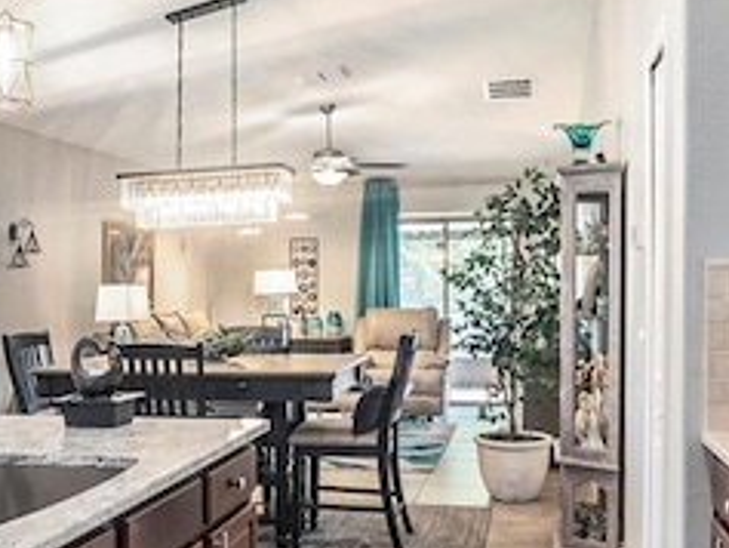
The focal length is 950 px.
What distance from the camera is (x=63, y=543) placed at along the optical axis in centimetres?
157

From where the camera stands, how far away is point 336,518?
17.1 ft

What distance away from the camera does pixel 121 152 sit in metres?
8.20

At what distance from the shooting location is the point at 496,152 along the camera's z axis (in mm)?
10006

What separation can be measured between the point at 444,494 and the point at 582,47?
10.9 feet

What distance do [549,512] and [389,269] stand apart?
5714 mm

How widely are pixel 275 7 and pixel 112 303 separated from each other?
2662 mm

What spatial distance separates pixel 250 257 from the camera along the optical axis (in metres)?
11.4

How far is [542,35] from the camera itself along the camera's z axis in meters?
6.57

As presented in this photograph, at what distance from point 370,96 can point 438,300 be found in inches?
153

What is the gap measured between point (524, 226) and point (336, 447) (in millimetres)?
1898

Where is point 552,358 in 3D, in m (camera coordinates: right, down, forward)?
(1.03, 0.47, 5.37)

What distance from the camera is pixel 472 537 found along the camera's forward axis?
4883 mm

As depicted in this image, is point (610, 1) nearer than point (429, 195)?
Yes

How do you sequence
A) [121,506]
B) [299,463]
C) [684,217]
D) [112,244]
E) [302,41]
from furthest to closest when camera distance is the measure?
[112,244], [302,41], [299,463], [684,217], [121,506]

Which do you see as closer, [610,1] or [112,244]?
[610,1]

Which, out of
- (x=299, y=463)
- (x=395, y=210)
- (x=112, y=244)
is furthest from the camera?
(x=395, y=210)

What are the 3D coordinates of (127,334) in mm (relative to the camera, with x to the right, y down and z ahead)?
(-2030, 514, 7937)

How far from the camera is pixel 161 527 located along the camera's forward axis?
2.03m

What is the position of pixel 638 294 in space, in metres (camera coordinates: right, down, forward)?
(1.05, 0.08, 3.78)

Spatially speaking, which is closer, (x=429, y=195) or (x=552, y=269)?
(x=552, y=269)

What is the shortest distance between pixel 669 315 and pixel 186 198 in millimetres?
3435

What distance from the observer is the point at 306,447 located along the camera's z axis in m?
4.65
